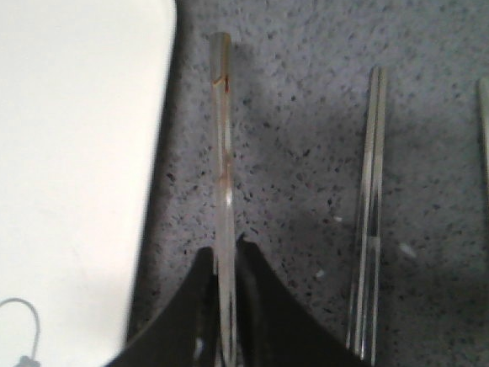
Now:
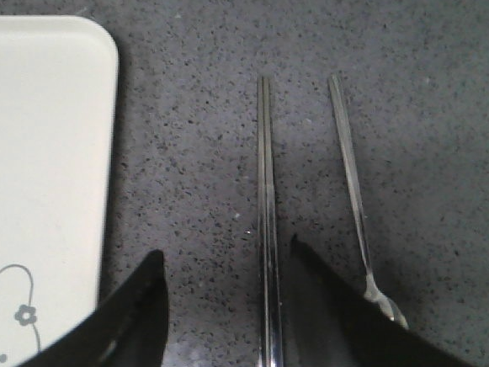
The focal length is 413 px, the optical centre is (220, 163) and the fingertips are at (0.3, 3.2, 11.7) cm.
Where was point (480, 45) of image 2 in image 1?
out of view
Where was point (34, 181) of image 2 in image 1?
[49, 185]
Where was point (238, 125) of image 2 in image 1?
[335, 139]
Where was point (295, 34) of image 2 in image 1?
[436, 5]
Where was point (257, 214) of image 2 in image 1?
[350, 277]
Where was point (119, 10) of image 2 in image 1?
out of view
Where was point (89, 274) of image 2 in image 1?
[113, 330]
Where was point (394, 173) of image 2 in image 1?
out of view
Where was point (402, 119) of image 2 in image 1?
out of view
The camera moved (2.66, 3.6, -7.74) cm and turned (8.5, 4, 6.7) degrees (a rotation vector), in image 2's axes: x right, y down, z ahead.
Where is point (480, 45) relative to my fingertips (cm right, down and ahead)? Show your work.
Same point in image 1: out of view, so can't triangulate
Depth ≈ 28.4 cm
Right of the camera ≈ 17.6 cm
Down from the camera ≈ -8.1 cm
Offset = (right, down, depth) − fingertips = (17.6, -8.1, 28.4) − (0.3, 3.2, 11.7) = (17.3, -11.3, 16.7) cm
Between the fingers? no
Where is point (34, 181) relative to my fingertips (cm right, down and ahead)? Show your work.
Same point in image 1: (49, 185)
Lens distortion: small
Without the rotation = (49, 185) rotated by (-8.5, -4, -6.7) degrees = (17, 272)
Parallax in y = 272 − 181 = 91 px
Pixels from centre = 272 − 163 = 109 px
Depth = (focal length × move down − pixels from centre × move ahead) / parallax = (413 × 3.6 − 109 × (-7.74)) / 91 = (1486.8 − (-843.66)) / 91 = 2330.46 / 91 = 25.6 cm
Right of the camera = (x − centre x) × depth / focal length = (34 − 220) × 25.6 / 413 = -11.5 cm
Down from the camera = (y − centre y) × depth / focal length = (181 − 163) × 25.6 / 413 = 1.1 cm
Offset = (right, down, depth) − fingertips = (-11.5, 1.1, 25.6) − (0.3, 3.2, 11.7) = (-11.8, -2.1, 13.9) cm
Between the fingers? no
